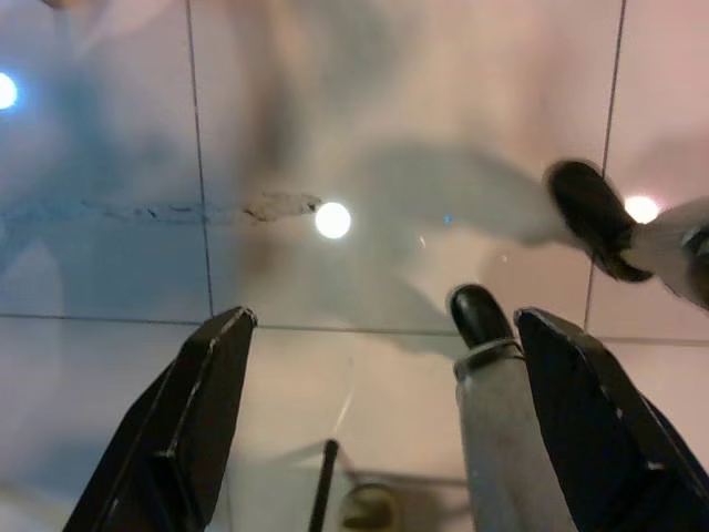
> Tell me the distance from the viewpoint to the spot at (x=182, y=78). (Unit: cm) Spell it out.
sixty-six centimetres
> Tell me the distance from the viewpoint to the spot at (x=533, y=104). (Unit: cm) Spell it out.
fifty-eight centimetres
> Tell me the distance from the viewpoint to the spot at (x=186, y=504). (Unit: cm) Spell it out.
seven centimetres
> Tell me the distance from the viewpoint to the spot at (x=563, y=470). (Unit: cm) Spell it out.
nine centimetres
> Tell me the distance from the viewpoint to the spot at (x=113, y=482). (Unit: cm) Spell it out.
six centimetres
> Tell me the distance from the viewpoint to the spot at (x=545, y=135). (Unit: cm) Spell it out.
fifty-nine centimetres
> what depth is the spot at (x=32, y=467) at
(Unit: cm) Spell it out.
eighty-four centimetres
